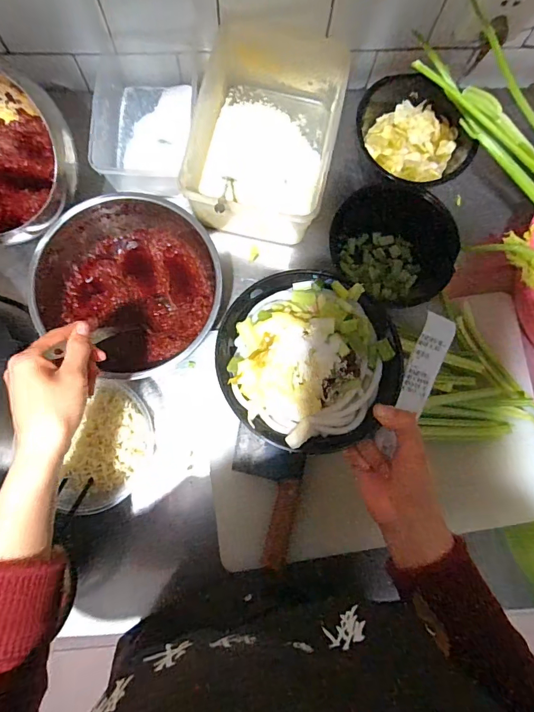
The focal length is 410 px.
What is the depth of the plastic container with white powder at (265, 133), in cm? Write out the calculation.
Opposite edges: (287, 30), (241, 237)
Real size: about 31.1 cm
Apparent size = sqrt((287 - 241)^2 + (237 - 30)^2) = 212 px
Depth = focal length * real size / apparent size = 410 * 31.1 / 212 = 60.1 cm
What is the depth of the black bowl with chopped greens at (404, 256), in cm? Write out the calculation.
Opposite edges: (329, 245), (460, 245)
Real size: about 19.3 cm
Apparent size = 460 - 329 = 131 px
Depth = focal length * real size / apparent size = 410 * 19.3 / 131 = 60.4 cm
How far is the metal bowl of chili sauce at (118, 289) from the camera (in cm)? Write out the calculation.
Opposite edges: (29, 286), (222, 286)
Real size: about 26.4 cm
Apparent size = 222 - 29 = 193 px
Depth = focal length * real size / apparent size = 410 * 26.4 / 193 = 56.1 cm
